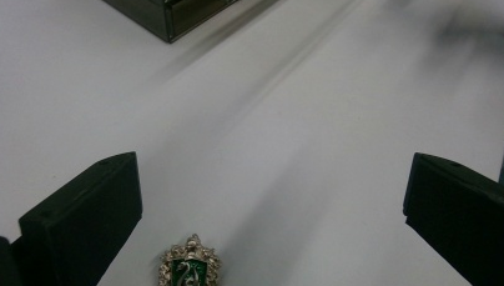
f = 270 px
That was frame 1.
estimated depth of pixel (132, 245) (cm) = 16.1
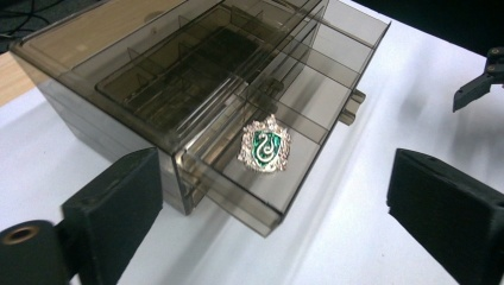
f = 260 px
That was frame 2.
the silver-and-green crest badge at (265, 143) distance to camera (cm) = 17.0
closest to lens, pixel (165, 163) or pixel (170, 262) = pixel (165, 163)
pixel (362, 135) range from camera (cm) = 29.6
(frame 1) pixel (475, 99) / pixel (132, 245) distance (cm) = 33.1
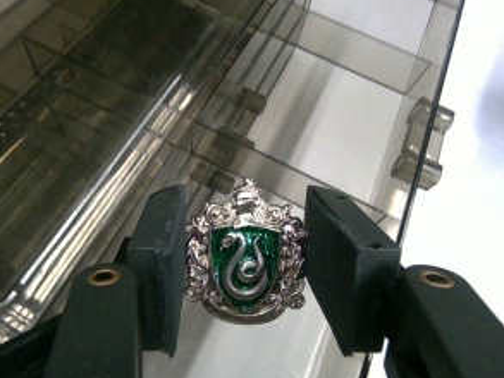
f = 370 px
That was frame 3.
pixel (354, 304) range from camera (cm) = 7.7
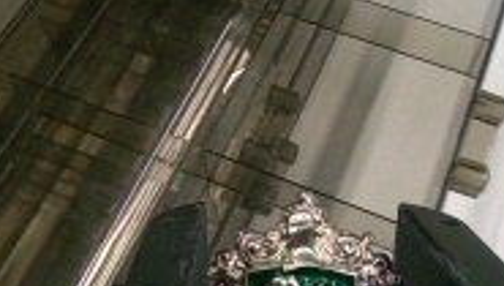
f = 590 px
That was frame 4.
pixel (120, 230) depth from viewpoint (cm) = 14.3
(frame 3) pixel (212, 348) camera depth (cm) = 17.1
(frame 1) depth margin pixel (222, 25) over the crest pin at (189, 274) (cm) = 12.8
